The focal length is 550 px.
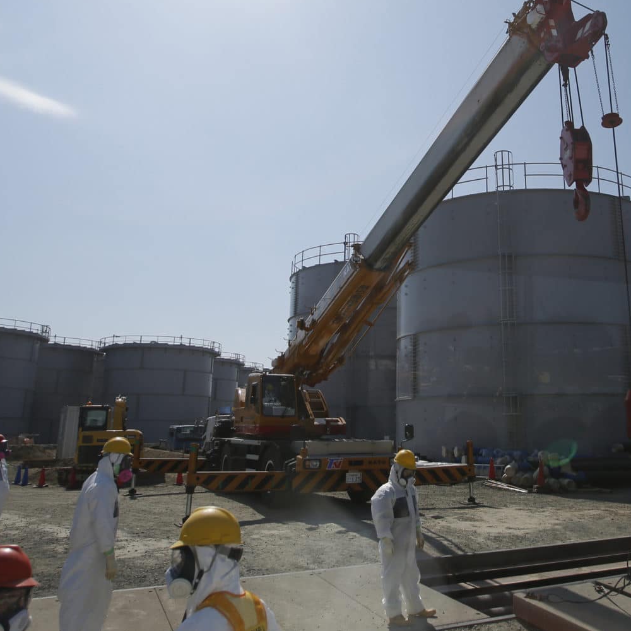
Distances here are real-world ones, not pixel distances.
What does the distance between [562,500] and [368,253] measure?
746 cm

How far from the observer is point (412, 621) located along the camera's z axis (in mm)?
4863

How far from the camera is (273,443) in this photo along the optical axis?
37.2ft

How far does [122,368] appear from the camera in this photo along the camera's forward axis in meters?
34.3

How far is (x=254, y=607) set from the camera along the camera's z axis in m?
1.99

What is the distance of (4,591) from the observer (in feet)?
5.90

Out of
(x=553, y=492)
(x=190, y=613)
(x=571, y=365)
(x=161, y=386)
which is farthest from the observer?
(x=161, y=386)

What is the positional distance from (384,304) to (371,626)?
707 centimetres

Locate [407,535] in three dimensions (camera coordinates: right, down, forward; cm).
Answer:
(86, 206, 509)

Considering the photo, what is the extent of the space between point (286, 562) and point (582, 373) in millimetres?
12704

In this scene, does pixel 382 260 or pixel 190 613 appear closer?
pixel 190 613

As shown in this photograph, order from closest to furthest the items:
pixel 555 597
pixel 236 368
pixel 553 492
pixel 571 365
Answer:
pixel 555 597 → pixel 553 492 → pixel 571 365 → pixel 236 368

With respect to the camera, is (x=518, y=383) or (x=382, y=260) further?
(x=518, y=383)

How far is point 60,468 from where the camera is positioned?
16178mm

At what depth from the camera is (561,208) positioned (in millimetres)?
17570

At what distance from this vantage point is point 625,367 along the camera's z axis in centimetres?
1685

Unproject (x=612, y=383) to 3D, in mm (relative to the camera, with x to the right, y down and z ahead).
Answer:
(8961, 2077, 16561)

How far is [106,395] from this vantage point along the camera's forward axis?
34.4 m

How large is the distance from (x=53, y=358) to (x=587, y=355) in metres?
31.3

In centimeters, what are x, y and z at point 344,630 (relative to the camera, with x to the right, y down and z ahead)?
(26, 273, 468)

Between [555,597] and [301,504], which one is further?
[301,504]

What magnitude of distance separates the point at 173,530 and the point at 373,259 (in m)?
5.86

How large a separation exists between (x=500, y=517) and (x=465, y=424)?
23.0 feet
